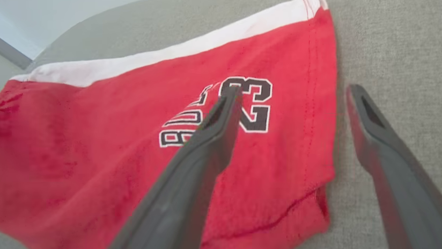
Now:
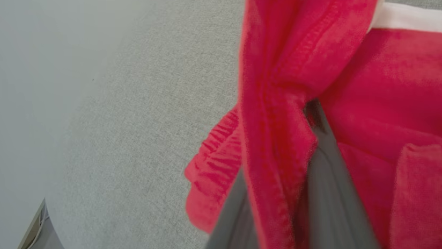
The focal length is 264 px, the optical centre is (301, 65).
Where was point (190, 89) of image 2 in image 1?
hidden
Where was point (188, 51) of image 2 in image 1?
hidden
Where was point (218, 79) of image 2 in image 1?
hidden
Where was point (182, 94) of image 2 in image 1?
hidden
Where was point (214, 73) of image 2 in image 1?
hidden
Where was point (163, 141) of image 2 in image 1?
hidden
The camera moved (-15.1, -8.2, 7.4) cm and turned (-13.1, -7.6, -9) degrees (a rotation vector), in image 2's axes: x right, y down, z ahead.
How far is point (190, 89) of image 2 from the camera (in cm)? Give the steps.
In image 1: hidden, so can't triangulate
Depth ≈ 24.4 cm
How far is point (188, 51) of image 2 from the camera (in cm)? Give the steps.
In image 1: hidden, so can't triangulate
Depth ≈ 27.6 cm
